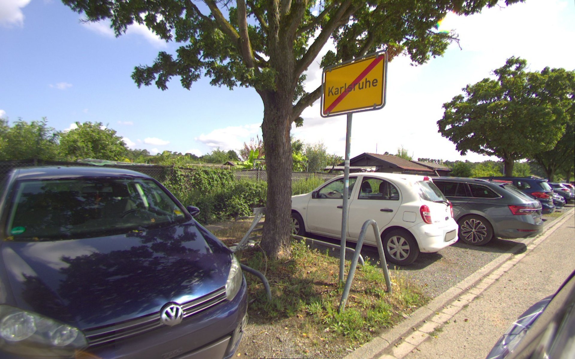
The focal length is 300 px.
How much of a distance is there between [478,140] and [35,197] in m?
16.0

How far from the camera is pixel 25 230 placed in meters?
3.00

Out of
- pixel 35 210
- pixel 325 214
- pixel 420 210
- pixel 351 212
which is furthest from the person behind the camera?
pixel 325 214

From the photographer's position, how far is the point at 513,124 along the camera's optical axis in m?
13.8

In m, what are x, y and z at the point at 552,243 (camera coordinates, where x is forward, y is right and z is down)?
(7.07, 6.38, 1.53)

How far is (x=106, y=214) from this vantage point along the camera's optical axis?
339cm

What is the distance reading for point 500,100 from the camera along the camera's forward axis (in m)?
12.7

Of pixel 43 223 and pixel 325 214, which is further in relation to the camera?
pixel 325 214

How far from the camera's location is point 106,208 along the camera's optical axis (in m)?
3.47

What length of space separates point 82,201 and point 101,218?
1.01 metres

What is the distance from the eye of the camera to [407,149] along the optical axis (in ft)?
203

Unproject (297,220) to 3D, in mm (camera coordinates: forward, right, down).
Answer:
(6681, 303, 956)

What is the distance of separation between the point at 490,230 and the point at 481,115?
1003 cm

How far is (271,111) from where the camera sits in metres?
4.57

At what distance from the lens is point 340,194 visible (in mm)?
6119

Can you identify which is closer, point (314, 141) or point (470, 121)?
point (470, 121)

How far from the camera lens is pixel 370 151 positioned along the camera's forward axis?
22979 millimetres

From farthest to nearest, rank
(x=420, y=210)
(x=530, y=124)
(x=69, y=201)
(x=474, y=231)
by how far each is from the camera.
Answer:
1. (x=530, y=124)
2. (x=474, y=231)
3. (x=420, y=210)
4. (x=69, y=201)

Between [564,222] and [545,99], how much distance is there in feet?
18.6

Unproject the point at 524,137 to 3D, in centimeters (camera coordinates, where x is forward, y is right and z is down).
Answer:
(1337, 1084, -168)

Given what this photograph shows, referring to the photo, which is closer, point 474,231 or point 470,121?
point 474,231

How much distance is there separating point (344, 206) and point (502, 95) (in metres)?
14.4

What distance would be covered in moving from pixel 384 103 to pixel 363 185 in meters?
2.62
